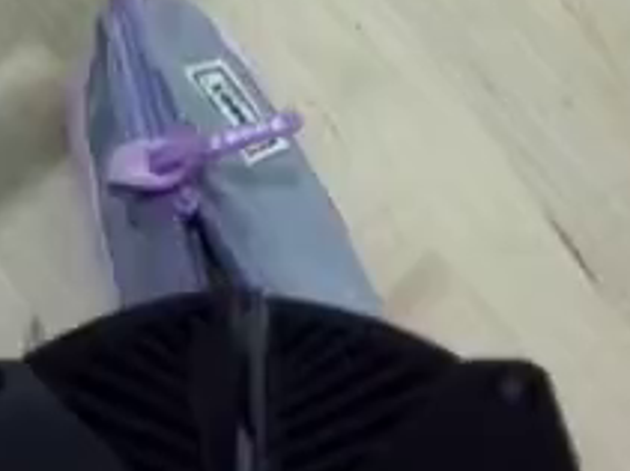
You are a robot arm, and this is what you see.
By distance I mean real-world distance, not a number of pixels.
Please determine how far apart the spot at pixel (413, 138) and the spot at pixel (529, 165) are. Tell me briefly.
I get 4.6 cm.
I'm trying to tell which is farther from the camera, the spot at pixel (180, 168) or the spot at pixel (529, 165). Tell me briefly.
The farther one is the spot at pixel (529, 165).
What's the difference between how far the spot at pixel (586, 368) is and how far the spot at pixel (267, 129) is from the camera? Tell me briefly.
About 9.0 cm.
how far away is the spot at pixel (535, 168) from the camera in this shot
Tell me briefly.
It's roughly 42.9 cm from the lens.
I'd like the distance from the camera to the spot at pixel (413, 138). Tell me briefly.
The depth is 42.5 cm.
Straight-line distance, the spot at pixel (535, 168) to the spot at pixel (180, 168)? Tell me briefly.
Around 18.1 cm, point to point.
